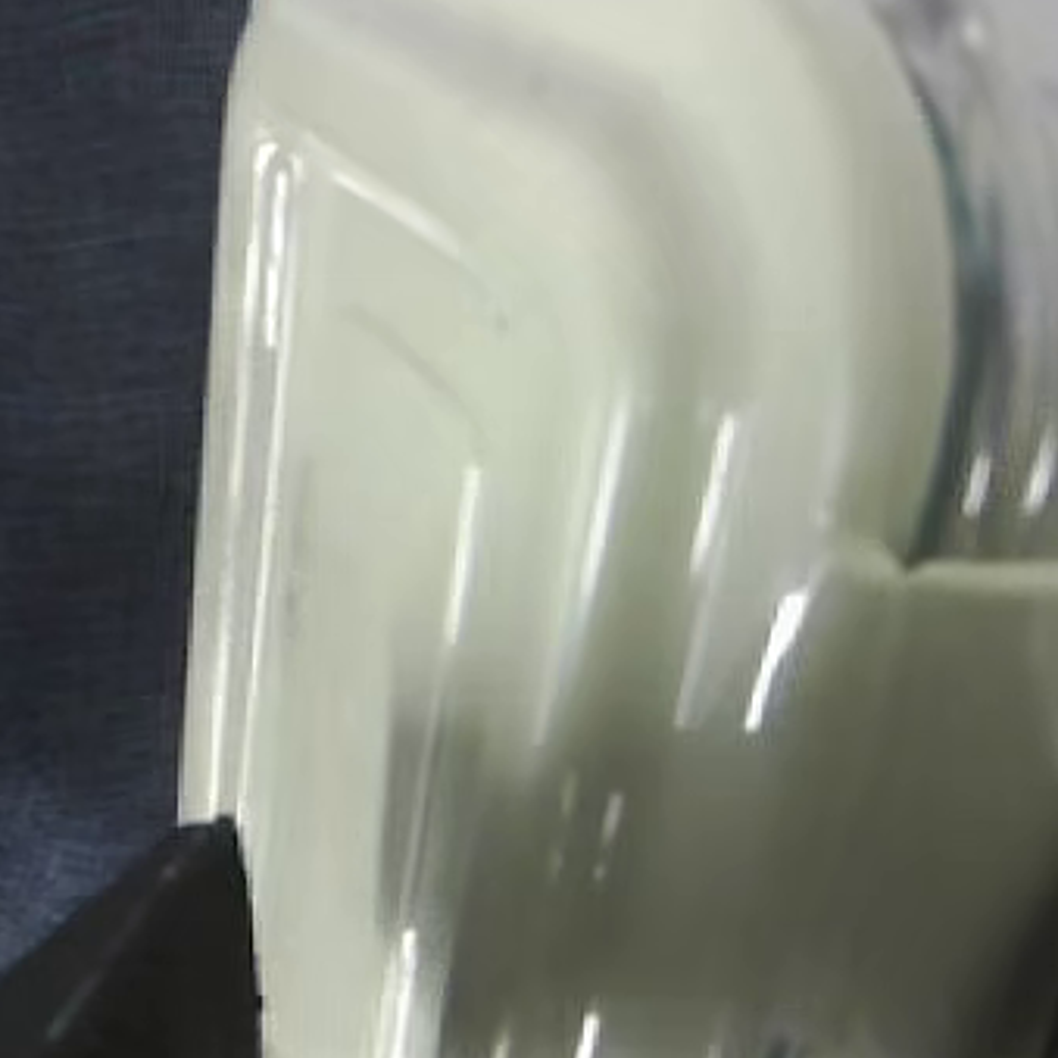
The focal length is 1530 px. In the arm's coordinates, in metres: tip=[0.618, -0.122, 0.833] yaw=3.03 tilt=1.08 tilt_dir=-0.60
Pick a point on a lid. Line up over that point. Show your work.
Lid: at (594, 681)
Spot straight below the gripper: (644, 910)
Error right in the image ≈ 0.011 m (measured in the arm's xy plane; from this camera angle, the point appears left of the landing spot)
Error up in the image ≈ 0.018 m
Image right, in the arm's axes = (cos(yaw), sin(yaw)) = (cos(3.03), sin(3.03)) = (-0.994, 0.111)
Image up, in the arm's axes = (-sin(yaw), cos(yaw)) = (-0.111, -0.994)
Move = error right × image right + error up × image up = 0.011 × (-0.994, 0.111) + 0.018 × (-0.111, -0.994) = (-0.013, -0.017) m
Goal = tip + move = (0.618, -0.122) + (-0.013, -0.017) = (0.605, -0.139) m
Length of the move = √((-0.013)² + (-0.017)²) = 0.021 m
Lined up already (within 0.02 m)? 0.021 ≥ 0.02, so no
